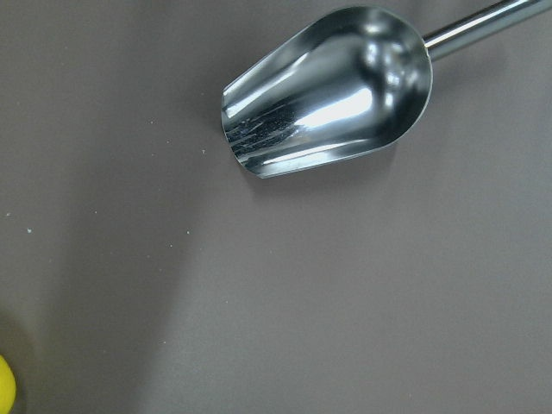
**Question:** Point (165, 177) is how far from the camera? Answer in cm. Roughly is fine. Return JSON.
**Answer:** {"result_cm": 30}

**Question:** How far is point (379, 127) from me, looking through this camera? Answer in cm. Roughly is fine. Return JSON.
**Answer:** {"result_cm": 28}

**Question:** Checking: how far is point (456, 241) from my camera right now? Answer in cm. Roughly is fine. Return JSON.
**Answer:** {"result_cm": 32}

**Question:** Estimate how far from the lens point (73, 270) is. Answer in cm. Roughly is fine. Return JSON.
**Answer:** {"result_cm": 30}

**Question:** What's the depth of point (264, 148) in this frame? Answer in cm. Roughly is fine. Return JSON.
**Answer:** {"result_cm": 29}

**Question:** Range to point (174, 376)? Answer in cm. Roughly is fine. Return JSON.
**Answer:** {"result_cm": 31}

